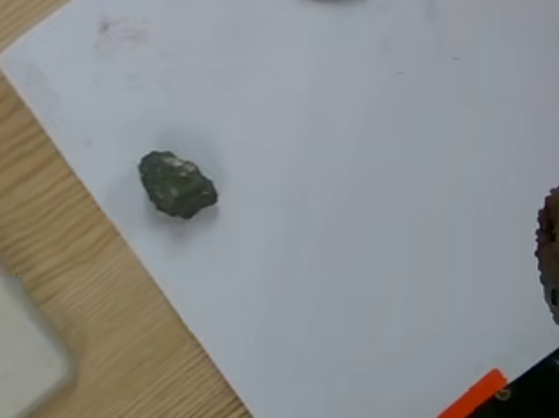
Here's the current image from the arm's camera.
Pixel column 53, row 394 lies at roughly 243 millimeters from the camera.
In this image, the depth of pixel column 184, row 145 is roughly 257 millimeters.
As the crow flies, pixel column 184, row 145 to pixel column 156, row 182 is 26 millimeters.
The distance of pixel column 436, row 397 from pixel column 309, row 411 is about 44 millimeters.
